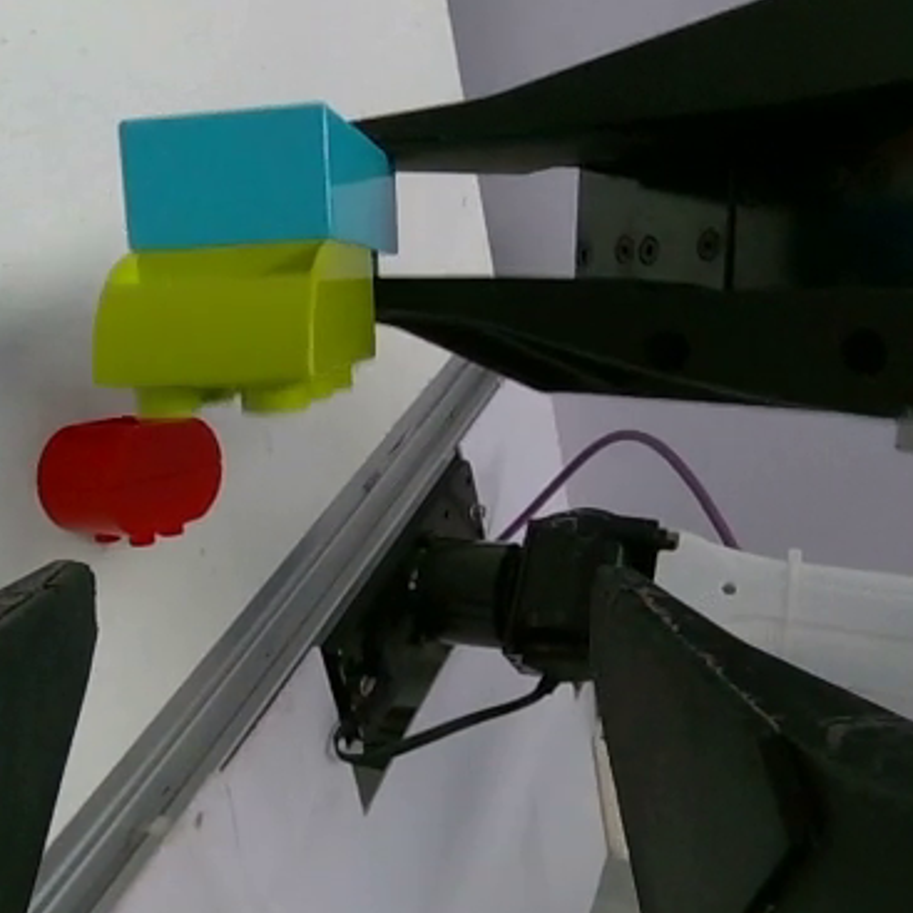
Rotate this picture by 180°. Which side is the cyan lego at column 272, row 175 on relative to the rounded red lego at column 118, row 478, right or left?
A: left
B: right
=> A
If this photo were converted to a disparity image with closer points shown lighter, which would be lighter, the rounded red lego at column 118, row 478 or the cyan lego at column 272, row 175?
A: the rounded red lego
B: the cyan lego
=> B
Pushing a blind up over this picture from the bottom, which disappears first: the cyan lego at column 272, row 175 or the rounded red lego at column 118, row 478?
A: the cyan lego
B: the rounded red lego
=> B
A mislabeled point sits on the rounded red lego at column 118, row 478 although it was supposed to mark the cyan lego at column 272, row 175. Is the mistake an offset to the left or right?
A: left
B: right
=> A
